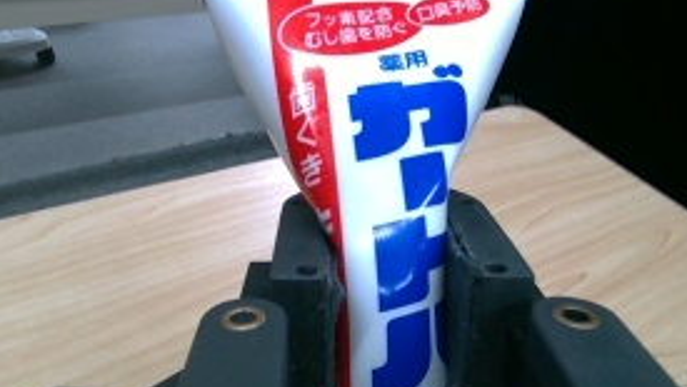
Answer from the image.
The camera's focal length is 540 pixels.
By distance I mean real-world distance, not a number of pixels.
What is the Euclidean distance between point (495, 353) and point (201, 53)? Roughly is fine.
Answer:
1.9 m
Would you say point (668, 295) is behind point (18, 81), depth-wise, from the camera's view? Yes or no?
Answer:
no
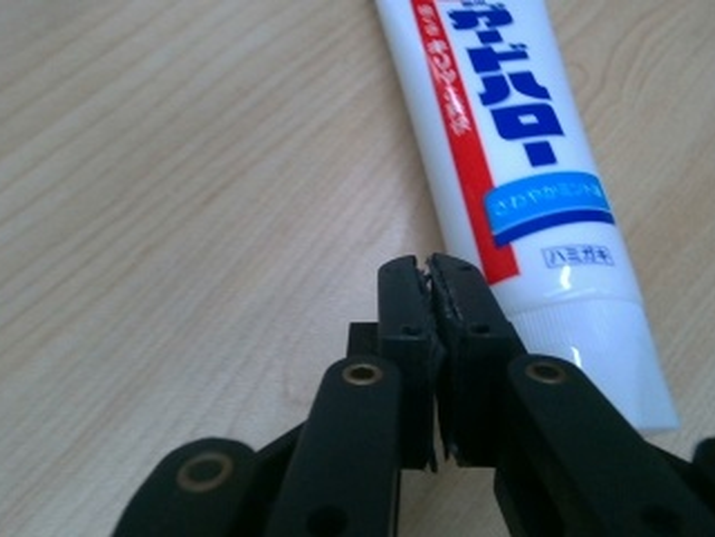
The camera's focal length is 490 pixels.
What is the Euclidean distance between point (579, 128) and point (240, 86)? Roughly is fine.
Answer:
0.1 m
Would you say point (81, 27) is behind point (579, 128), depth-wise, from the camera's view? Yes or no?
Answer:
yes
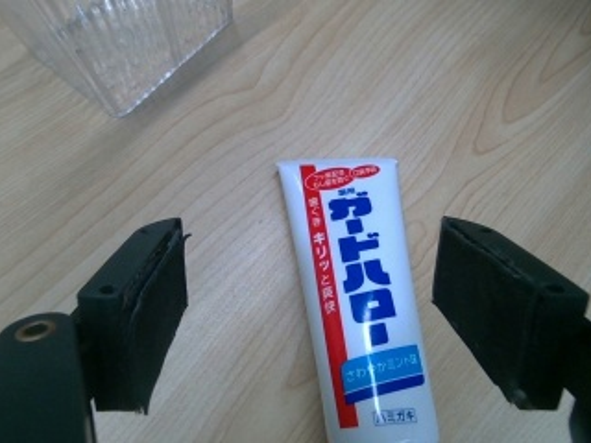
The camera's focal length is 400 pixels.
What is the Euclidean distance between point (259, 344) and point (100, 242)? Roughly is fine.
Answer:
0.1 m
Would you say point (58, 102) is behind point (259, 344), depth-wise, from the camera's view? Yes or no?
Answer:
yes
